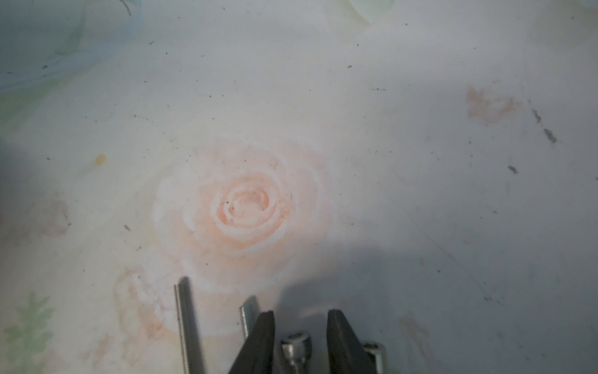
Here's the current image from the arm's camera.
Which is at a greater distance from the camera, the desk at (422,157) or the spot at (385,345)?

The desk at (422,157)

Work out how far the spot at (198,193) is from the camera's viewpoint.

12.1 cm

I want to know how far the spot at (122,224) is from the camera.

11.5 cm

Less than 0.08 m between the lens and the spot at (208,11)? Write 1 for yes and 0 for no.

0

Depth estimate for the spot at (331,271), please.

10.9 cm

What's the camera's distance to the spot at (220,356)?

9.8 cm

